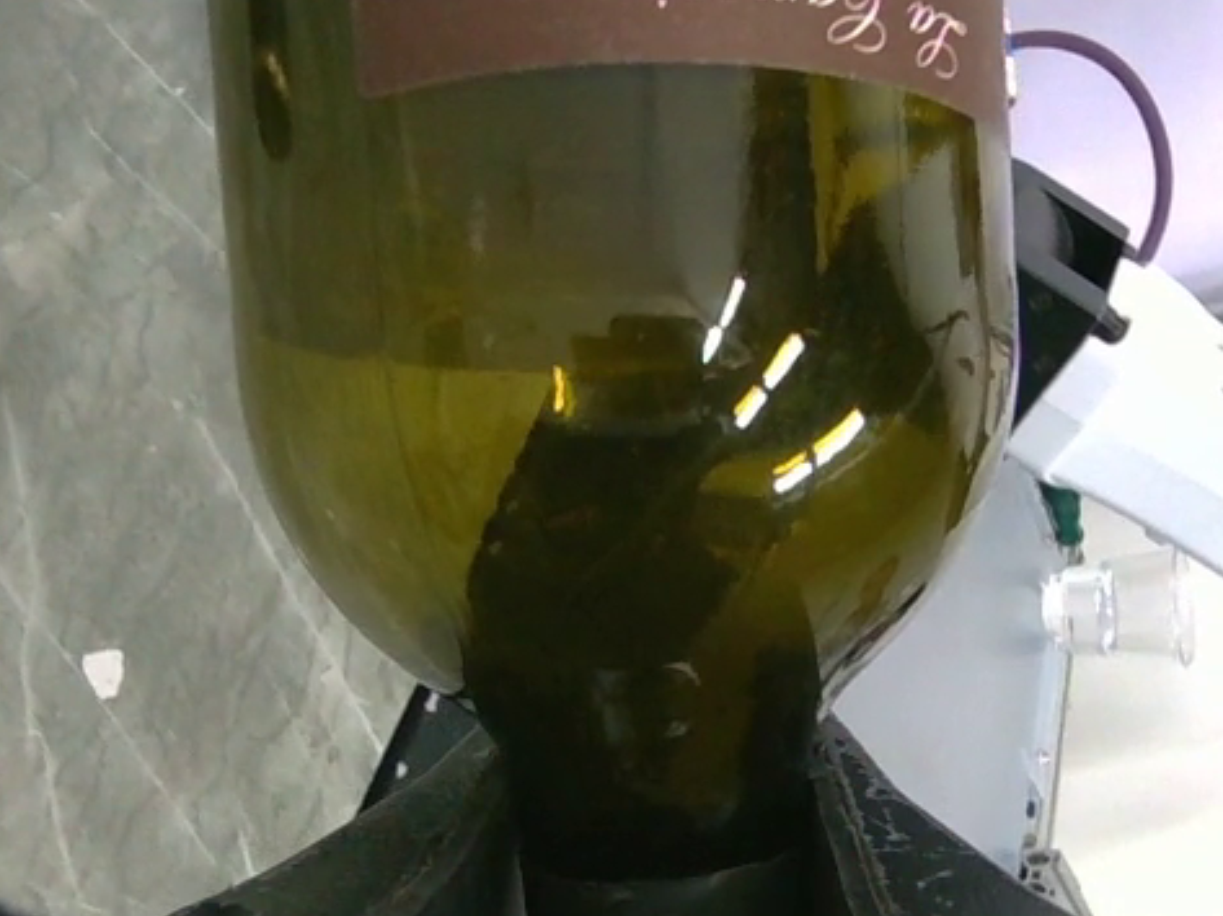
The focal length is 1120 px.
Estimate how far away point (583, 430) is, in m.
0.082
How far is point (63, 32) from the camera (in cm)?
22.4
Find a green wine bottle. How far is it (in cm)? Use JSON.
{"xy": [614, 182], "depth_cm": 7.7}
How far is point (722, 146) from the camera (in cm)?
7.8
